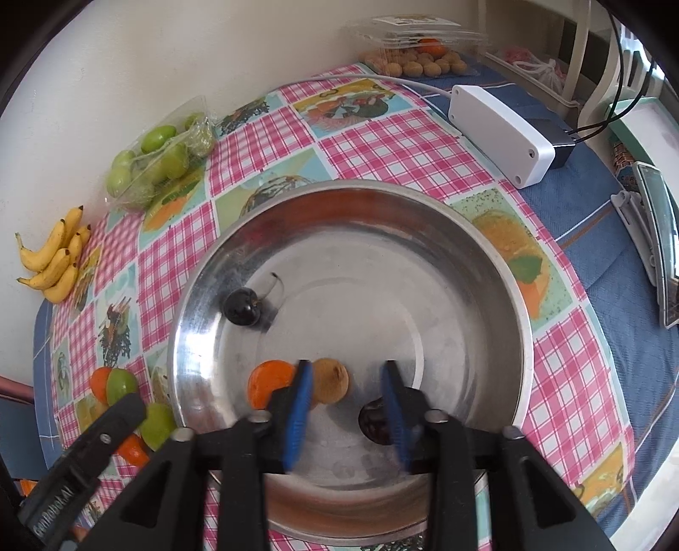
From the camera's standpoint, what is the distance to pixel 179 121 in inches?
10.31

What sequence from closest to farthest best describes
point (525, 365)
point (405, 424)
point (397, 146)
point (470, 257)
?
1. point (405, 424)
2. point (525, 365)
3. point (470, 257)
4. point (397, 146)

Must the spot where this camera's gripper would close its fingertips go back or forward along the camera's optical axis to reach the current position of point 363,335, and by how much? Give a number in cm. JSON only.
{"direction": "forward", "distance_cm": 3.7}

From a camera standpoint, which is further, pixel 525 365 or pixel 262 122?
pixel 262 122

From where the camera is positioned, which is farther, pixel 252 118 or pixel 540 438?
pixel 252 118

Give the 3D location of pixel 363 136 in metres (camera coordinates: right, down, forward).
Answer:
(0.019, -0.160, 0.220)

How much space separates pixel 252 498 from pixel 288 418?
0.113ft

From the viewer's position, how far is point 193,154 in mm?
245

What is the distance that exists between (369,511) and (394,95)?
0.388 meters

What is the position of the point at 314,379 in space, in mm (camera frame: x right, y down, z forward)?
(-16, 45, 139)

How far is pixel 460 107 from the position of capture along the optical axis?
183 mm

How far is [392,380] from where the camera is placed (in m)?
0.098

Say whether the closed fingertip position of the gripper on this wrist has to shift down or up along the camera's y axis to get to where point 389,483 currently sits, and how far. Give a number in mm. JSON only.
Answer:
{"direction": "down", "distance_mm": 79}

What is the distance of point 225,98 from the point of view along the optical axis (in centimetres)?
27.9

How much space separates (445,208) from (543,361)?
0.400ft

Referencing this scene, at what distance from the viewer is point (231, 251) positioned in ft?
0.580

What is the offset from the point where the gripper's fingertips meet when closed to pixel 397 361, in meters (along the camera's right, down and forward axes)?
(0.032, 0.002, 0.028)

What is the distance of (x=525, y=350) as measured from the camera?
0.367 ft

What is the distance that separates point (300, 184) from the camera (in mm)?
214

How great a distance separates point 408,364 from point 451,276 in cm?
6.2

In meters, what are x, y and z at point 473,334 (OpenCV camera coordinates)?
(0.080, 0.022, 0.147)

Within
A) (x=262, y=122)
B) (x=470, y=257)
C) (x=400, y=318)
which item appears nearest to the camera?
(x=470, y=257)

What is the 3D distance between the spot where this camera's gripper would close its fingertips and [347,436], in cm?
5.4

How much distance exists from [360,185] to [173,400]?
0.196m

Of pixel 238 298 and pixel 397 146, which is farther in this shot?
pixel 397 146

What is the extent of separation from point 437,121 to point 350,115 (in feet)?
0.305

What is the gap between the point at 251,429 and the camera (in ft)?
0.228
